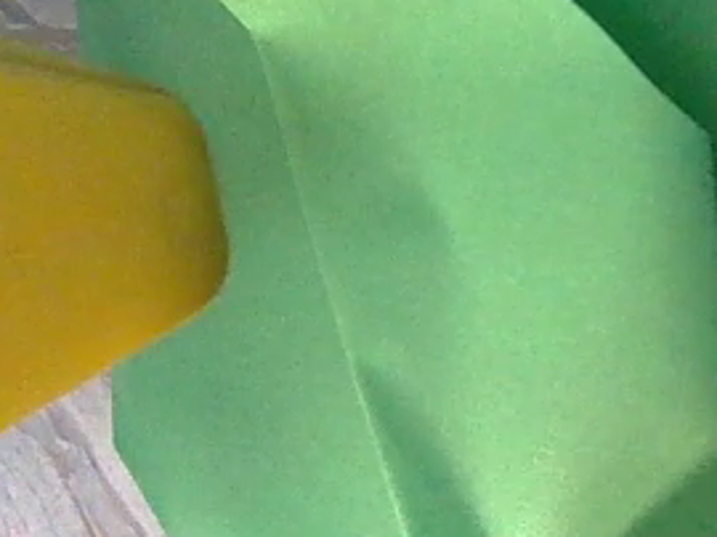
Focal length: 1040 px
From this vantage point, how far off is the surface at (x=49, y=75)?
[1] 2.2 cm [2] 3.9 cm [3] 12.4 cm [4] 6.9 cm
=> [4]
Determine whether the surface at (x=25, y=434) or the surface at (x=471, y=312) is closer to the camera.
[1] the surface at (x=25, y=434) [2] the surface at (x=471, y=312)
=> [2]
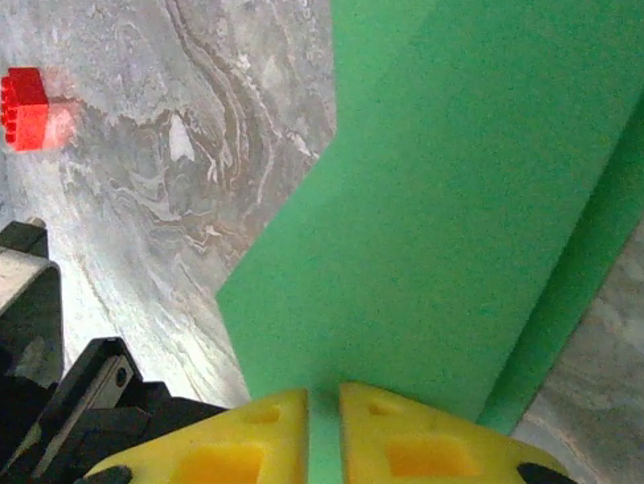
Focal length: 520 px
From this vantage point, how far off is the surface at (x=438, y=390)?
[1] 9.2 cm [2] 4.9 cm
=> [1]
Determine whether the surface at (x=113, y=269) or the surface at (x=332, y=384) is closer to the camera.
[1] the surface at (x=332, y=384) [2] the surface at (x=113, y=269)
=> [1]
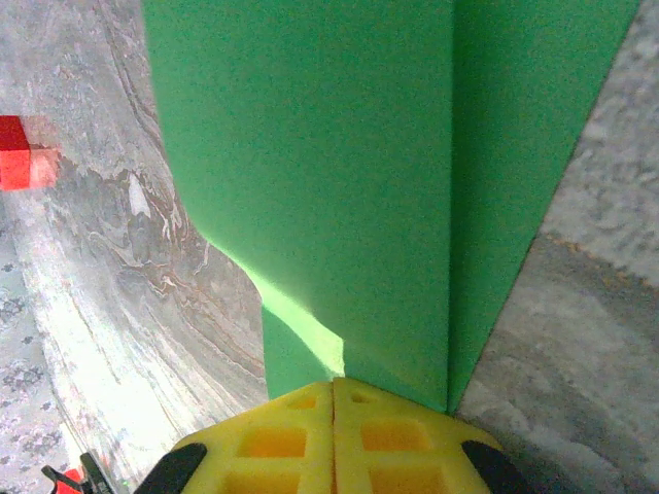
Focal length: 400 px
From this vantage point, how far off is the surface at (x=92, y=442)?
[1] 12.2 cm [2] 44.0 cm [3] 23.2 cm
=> [2]
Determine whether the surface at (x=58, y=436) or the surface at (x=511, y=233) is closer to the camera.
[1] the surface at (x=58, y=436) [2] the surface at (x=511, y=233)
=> [2]
